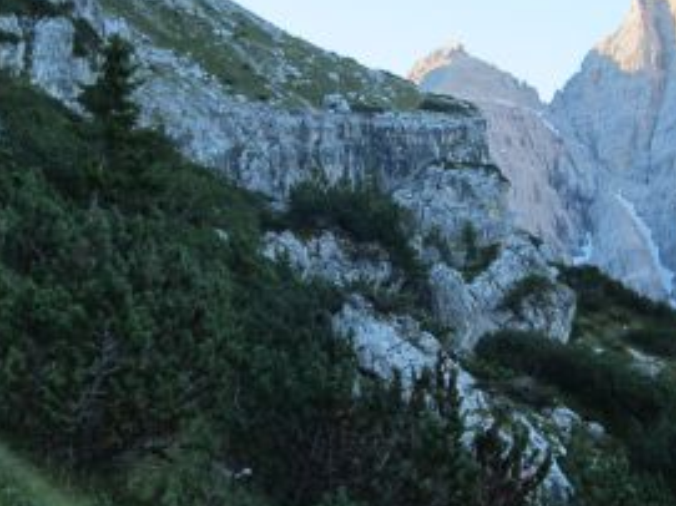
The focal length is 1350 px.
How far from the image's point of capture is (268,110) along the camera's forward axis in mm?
62350

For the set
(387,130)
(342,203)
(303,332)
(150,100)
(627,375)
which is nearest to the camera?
(303,332)

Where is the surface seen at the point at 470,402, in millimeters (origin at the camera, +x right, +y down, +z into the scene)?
(1606, 1805, 16541)

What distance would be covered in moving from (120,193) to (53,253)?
266 inches

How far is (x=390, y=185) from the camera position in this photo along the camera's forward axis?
64.9m

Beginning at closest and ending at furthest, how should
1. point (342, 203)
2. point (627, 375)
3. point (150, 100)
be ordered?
point (627, 375)
point (342, 203)
point (150, 100)

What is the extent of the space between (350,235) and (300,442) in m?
20.5

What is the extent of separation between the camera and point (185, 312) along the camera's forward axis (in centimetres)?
1294

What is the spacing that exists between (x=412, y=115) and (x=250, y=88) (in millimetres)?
10654

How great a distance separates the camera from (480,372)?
20267 mm

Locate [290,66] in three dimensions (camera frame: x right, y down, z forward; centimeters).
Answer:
(-261, -1029, 7407)

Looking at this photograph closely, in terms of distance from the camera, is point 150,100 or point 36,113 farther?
point 150,100

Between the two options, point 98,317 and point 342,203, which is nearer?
point 98,317

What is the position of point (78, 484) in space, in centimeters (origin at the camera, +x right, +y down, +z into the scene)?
(-212, 189, 1139)

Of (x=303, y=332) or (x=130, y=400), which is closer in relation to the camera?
(x=130, y=400)

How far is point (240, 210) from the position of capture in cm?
3041

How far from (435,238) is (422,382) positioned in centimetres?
2515

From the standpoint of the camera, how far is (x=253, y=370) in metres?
14.1

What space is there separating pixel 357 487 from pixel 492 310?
20435mm

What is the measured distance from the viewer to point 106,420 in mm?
11644

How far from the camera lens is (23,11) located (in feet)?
139

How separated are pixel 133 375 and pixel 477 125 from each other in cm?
6510

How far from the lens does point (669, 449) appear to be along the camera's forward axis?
22.9 metres
